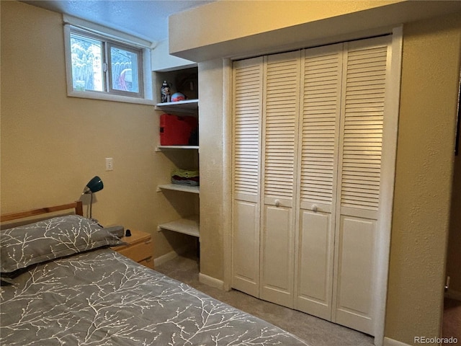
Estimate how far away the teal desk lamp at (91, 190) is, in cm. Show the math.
Edge pixels: (101, 179), (87, 215)
True size ≈ 31.9 cm
Size in pixels = sqrt((101 - 87)^2 + (215 - 179)^2) = 39 px
Focal length ≈ 300 px
Distance = focal length * true size / size in pixels = 300 * 31.9 / 39 = 245.4 cm
